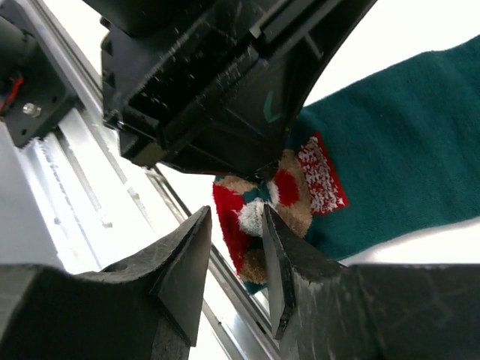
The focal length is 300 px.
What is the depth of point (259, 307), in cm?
15.9
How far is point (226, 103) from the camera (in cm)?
8.8
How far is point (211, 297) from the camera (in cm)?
16.7
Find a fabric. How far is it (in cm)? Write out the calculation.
Position in the image: (379, 166)
Opposite edges: (336, 93), (386, 240)
Size in the image = √((386 - 336)² + (240 - 93)²) = 155 px
Actual size ≈ 7.8 cm
Distance = focal length · actual size / size in the image = 300 · 7.8 / 155 = 15.1 cm
